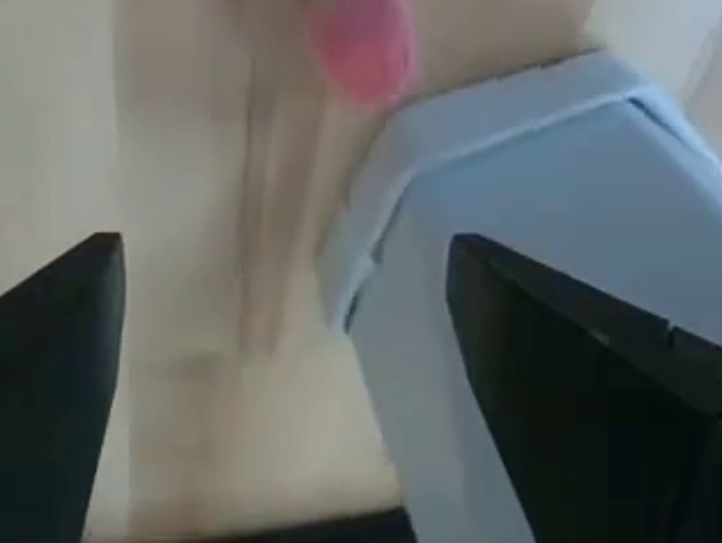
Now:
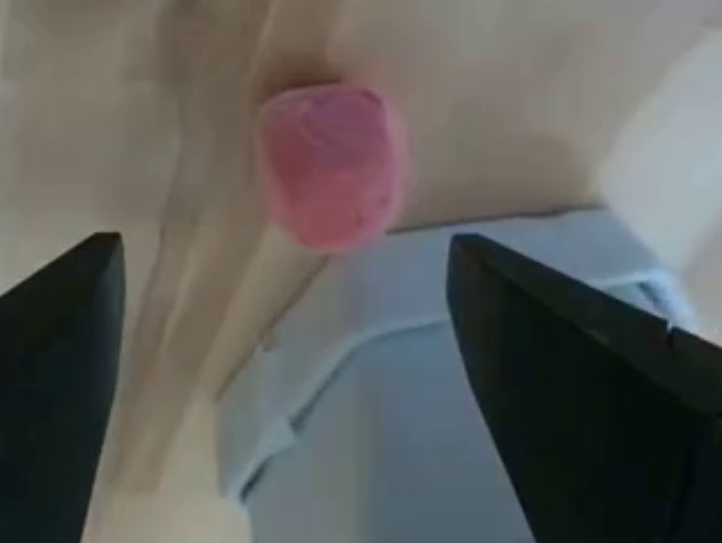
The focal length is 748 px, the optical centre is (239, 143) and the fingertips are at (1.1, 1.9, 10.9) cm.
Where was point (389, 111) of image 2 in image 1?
out of view
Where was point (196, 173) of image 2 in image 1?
[265, 69]
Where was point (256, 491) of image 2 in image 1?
[355, 319]
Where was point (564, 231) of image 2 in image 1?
[568, 74]
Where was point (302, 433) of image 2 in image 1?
[381, 263]
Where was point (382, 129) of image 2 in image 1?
[396, 5]
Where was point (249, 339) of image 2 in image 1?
[333, 202]
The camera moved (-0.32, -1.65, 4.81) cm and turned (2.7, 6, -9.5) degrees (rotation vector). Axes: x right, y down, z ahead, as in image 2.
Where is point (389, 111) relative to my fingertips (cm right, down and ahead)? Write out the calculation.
Match in image 1: out of view, so can't triangulate
Depth: about 14.0 cm
Right of the camera = (x - centre x) * depth / focal length = (389 - 239) * 14.0 / 748 = 2.8 cm
Down from the camera = (y - centre y) * depth / focal length = (111 - 143) * 14.0 / 748 = -0.6 cm
Offset = (right, down, depth) - fingertips = (2.8, -0.6, 14.0) - (1.1, 1.9, 10.9) = (1.7, -2.5, 3.1) cm
Between the fingers? no
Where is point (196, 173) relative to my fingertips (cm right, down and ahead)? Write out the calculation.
Match in image 1: (265, 69)
Lens distortion: small
Without the rotation = (265, 69) rotated by (-2.7, -6, 9.5) degrees = (196, 103)
Disparity in y = 103 - 173 = -70 px
Pixels from centre = 103 - 143 = -40 px
Depth = (focal length * move down - pixels from centre * move ahead) / disparity = (748 * (-1.65) - (-40) * 4.81) / (-70) = (-1234.2 - (-192.4)) / (-70) = -1041.8 / (-70) = 14.9 cm
Right of the camera = (x - centre x) * depth / focal length = (196 - 239) * 14.9 / 748 = -0.9 cm
Down from the camera = (y - centre y) * depth / focal length = (173 - 143) * 14.9 / 748 = 0.6 cm
Offset = (right, down, depth) - fingertips = (-0.9, 0.6, 14.9) - (1.1, 1.9, 10.9) = (-2.0, -1.3, 4.0) cm
Between the fingers? no
